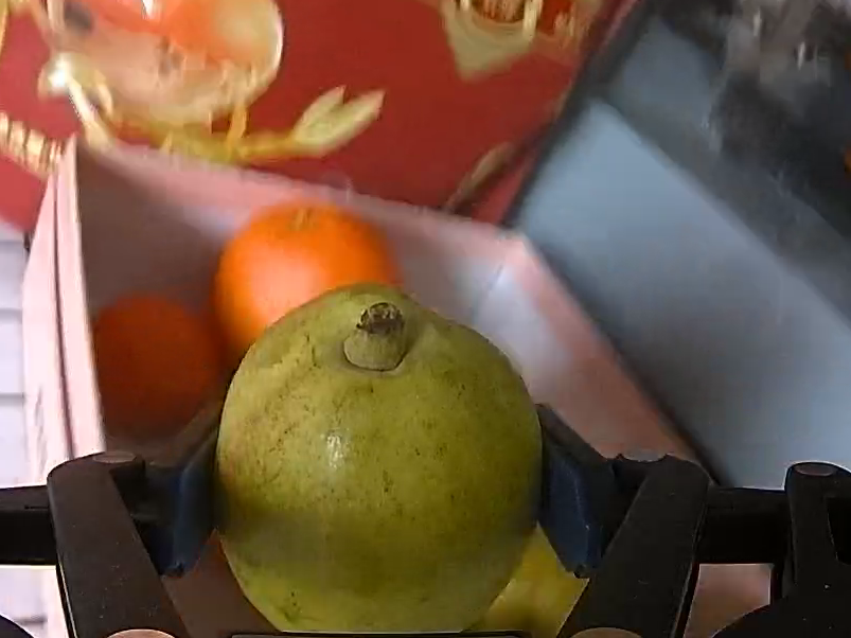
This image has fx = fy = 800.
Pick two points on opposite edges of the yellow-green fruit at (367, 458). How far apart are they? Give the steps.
True span ≈ 5.0 cm
Edges: (216, 458), (539, 458)
Apparent span = 539 − 216 = 323 px
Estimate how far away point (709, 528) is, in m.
0.088
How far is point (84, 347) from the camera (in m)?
0.171
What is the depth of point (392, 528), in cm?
10.8
